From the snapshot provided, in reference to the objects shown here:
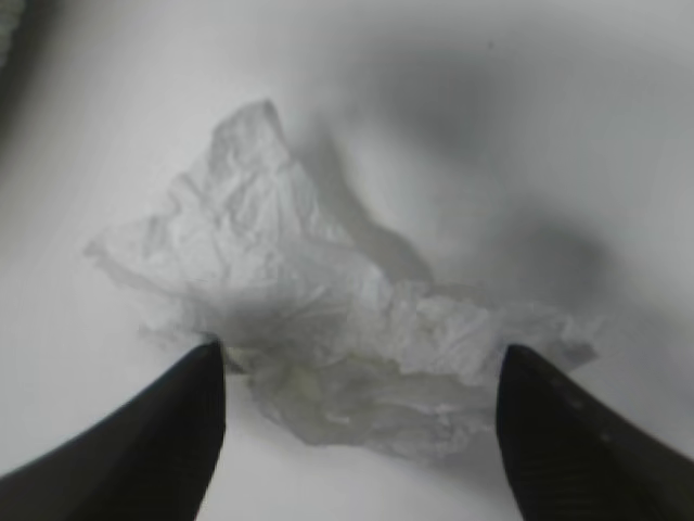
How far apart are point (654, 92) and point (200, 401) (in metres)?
0.131

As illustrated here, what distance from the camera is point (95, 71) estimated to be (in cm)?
14.2

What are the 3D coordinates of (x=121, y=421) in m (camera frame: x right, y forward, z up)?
(-0.037, 0.086, -0.028)

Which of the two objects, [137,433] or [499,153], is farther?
[499,153]

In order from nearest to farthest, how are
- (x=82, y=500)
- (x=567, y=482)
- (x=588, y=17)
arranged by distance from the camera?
(x=82, y=500), (x=567, y=482), (x=588, y=17)

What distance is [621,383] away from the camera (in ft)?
0.484

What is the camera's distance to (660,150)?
5.46 inches

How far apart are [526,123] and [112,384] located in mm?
135

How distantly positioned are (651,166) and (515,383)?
0.241ft

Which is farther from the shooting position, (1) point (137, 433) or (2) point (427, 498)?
(2) point (427, 498)

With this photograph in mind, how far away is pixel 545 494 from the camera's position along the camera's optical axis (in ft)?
0.311

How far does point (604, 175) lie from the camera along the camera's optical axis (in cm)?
14.0

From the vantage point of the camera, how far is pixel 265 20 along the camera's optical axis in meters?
0.138

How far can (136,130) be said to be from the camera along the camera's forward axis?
5.64 inches

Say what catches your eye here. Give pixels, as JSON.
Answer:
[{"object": "wad", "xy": [325, 315]}]

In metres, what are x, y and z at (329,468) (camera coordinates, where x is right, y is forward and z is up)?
(-0.006, 0.155, -0.064)

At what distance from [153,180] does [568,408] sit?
0.115 m

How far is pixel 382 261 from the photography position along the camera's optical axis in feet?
0.475
